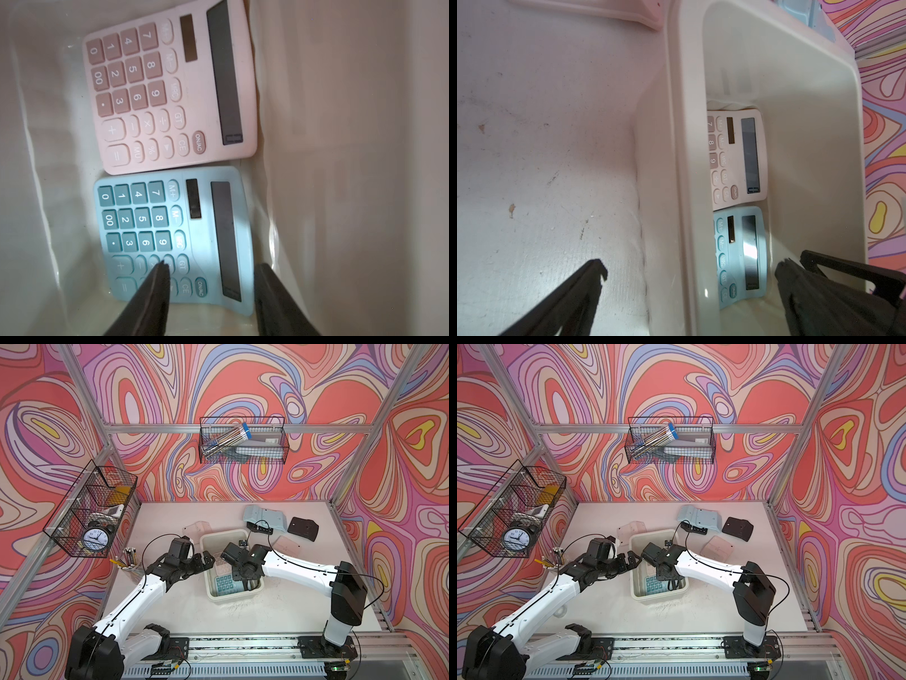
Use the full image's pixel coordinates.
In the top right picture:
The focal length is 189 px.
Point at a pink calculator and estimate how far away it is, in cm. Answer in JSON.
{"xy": [736, 157], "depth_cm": 24.4}
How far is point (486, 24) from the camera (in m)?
0.143
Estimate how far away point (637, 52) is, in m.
0.208
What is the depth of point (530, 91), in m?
0.158
